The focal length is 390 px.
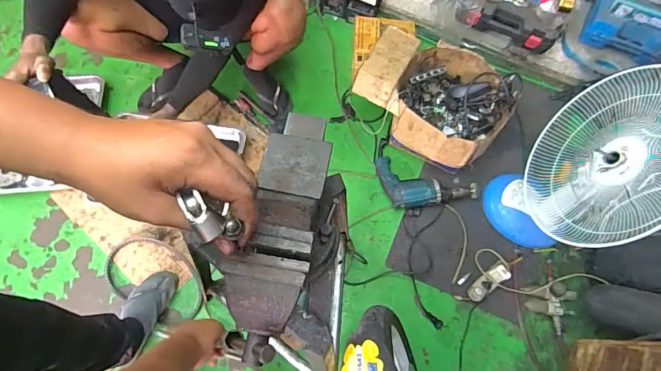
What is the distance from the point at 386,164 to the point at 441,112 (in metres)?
0.25

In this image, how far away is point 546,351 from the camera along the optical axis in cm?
113.4

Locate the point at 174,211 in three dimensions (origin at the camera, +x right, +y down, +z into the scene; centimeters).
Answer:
(-10.6, 1.8, 26.3)

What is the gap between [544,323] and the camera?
116.0 centimetres

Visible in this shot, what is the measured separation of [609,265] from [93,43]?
152.3cm

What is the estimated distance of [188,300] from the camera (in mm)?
1160

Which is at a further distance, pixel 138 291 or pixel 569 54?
pixel 569 54

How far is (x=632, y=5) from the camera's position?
1.27m

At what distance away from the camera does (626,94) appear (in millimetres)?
972

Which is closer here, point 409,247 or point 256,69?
point 409,247

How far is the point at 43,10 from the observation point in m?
0.98

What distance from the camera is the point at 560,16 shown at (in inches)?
51.95

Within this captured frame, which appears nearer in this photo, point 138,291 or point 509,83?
point 138,291

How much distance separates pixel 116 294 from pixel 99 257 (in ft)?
0.42

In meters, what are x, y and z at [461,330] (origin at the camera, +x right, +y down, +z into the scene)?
(0.388, 0.430, 1.150)

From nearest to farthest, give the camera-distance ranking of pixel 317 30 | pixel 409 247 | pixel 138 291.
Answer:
pixel 138 291 → pixel 409 247 → pixel 317 30

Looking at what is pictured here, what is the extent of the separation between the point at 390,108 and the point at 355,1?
562 millimetres

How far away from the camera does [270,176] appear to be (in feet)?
1.29

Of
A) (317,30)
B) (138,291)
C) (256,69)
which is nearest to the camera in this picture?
(138,291)

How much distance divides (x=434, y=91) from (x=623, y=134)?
22.59 inches

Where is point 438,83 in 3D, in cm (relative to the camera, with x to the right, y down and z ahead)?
(37.8, -35.7, 135.6)

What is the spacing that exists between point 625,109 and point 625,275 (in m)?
0.42

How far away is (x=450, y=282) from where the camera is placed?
1.20 meters
